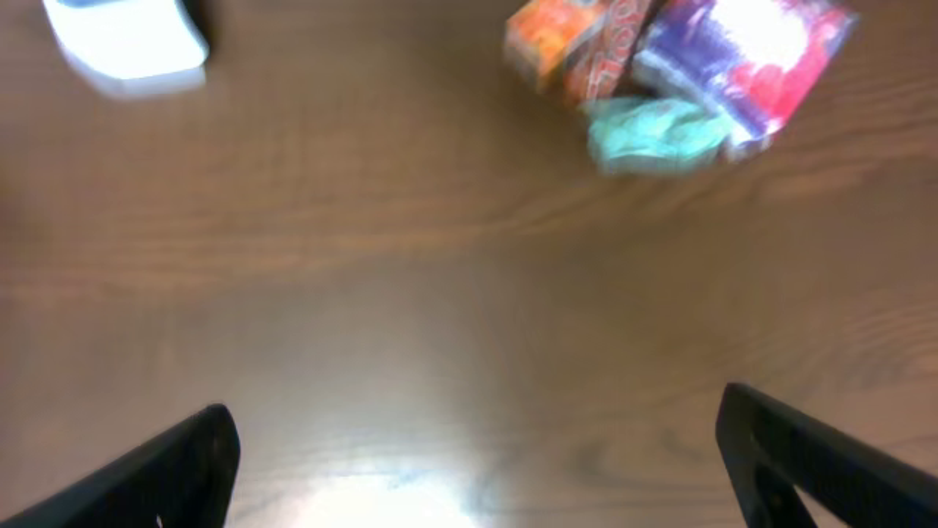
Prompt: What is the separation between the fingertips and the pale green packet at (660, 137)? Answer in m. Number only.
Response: 0.366

